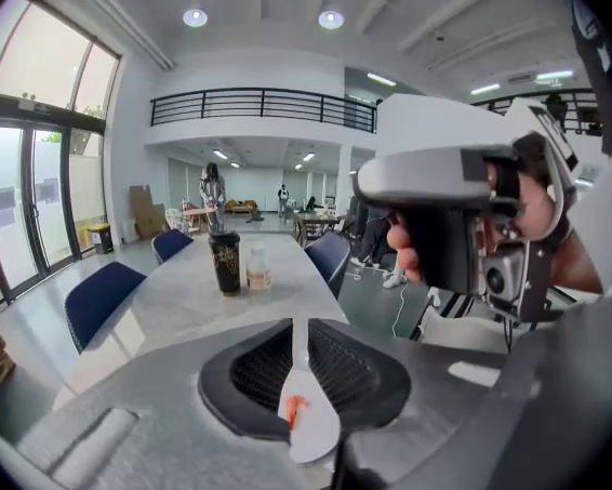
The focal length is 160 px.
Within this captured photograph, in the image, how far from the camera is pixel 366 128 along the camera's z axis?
3994 mm

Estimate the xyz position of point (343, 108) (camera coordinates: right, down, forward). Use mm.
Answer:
(1045, -3756, 3658)

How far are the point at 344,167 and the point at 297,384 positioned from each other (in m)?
4.587

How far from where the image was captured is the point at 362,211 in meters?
3.483

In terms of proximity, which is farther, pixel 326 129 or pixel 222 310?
pixel 326 129

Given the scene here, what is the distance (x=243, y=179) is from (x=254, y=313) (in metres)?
8.095

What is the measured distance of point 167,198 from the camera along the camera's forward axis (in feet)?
14.040

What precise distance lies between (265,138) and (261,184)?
11.499 ft

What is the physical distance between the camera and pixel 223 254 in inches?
16.50

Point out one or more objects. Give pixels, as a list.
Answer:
- shrimp [293,407]
- plate [318,434]

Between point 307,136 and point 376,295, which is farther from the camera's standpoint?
point 307,136

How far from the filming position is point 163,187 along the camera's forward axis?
13.289 ft

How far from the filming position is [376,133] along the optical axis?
3.808m

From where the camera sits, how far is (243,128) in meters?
3.299

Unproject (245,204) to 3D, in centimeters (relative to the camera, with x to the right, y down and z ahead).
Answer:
(-294.0, -196.3, 759.0)

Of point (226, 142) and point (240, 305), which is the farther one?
point (226, 142)

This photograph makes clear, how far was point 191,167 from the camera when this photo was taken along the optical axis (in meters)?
5.937

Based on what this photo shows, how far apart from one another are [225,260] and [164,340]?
0.255 m
